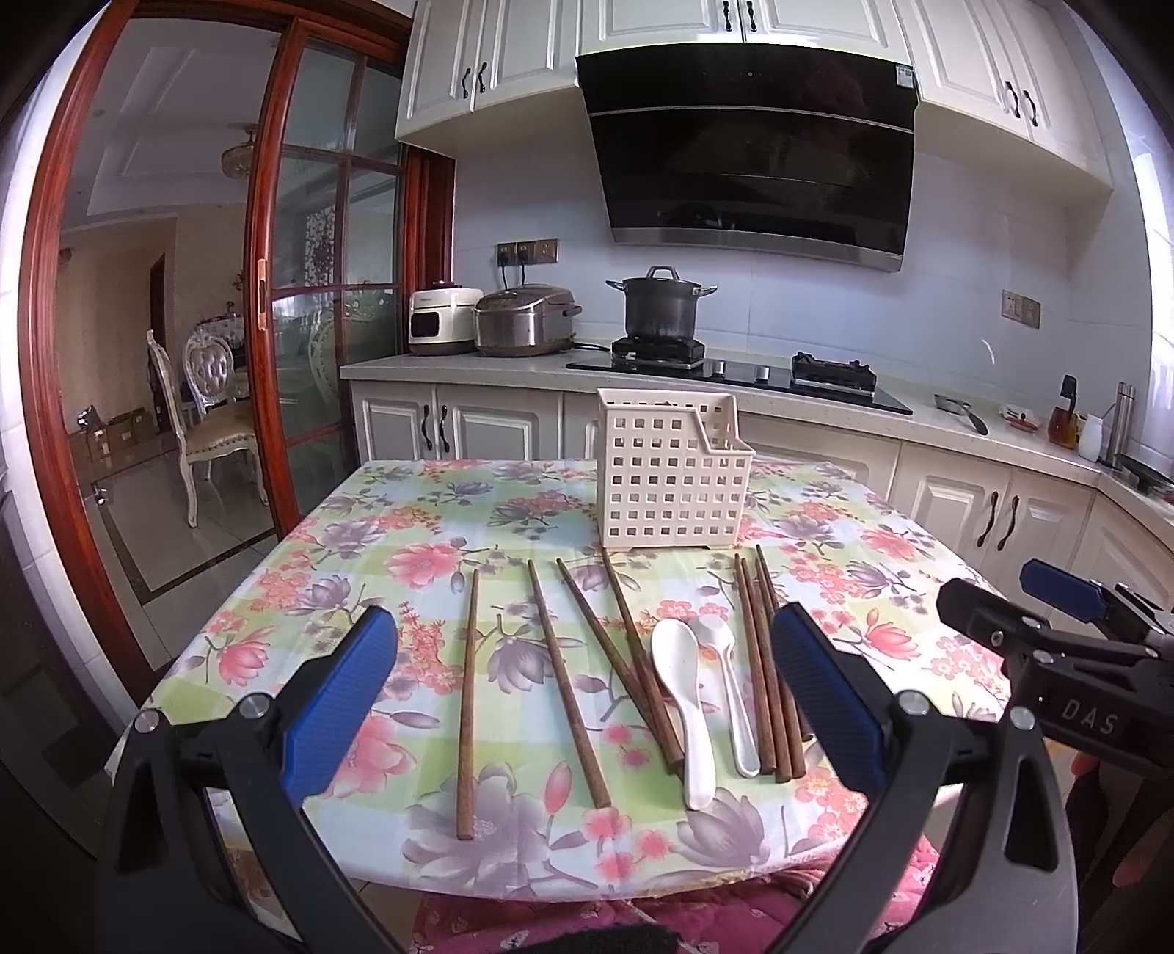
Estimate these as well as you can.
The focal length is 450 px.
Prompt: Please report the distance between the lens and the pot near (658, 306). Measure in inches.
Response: Its depth is about 42.0 inches.

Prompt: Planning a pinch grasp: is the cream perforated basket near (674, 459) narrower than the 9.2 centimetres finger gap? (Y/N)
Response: N.

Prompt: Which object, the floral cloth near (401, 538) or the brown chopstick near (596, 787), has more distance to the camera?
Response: The floral cloth is more distant.

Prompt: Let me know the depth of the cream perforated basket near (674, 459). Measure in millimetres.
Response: 417 millimetres, roughly.

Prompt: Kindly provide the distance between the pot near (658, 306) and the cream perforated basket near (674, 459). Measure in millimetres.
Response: The distance is about 781 millimetres.

